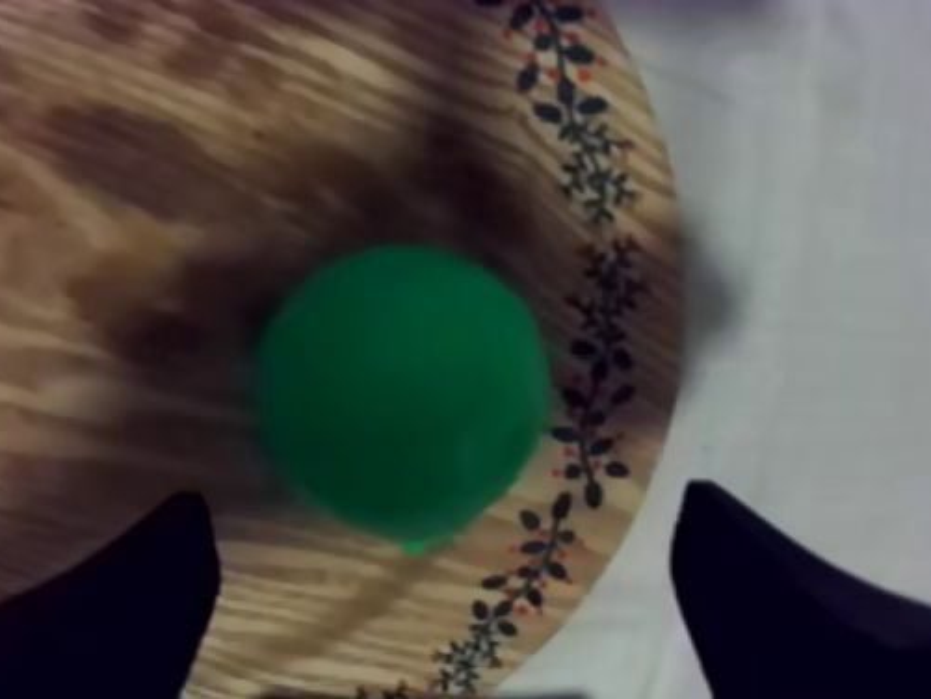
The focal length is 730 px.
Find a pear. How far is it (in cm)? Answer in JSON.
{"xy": [404, 391], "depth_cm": 13.6}
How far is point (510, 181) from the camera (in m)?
0.18
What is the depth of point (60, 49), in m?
0.15
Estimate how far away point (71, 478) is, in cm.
17.9
